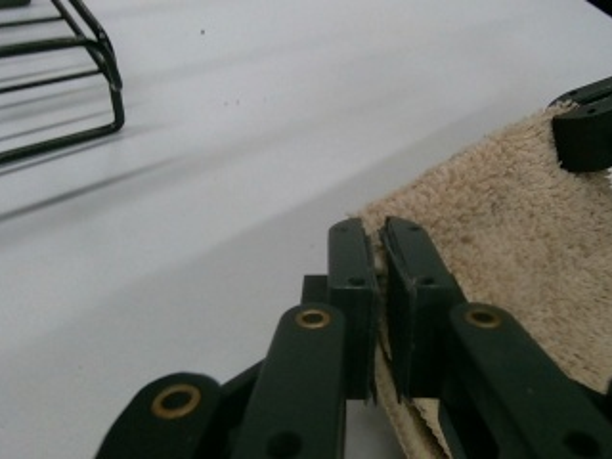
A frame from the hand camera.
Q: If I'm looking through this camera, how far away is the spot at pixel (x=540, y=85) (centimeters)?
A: 29.4cm
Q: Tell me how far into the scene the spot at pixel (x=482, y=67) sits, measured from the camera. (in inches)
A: 11.4in
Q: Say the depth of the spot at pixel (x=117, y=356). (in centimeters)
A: 13.7cm
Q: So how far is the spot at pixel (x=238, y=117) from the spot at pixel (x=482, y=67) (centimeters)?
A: 18.9cm
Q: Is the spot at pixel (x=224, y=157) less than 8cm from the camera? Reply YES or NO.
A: NO
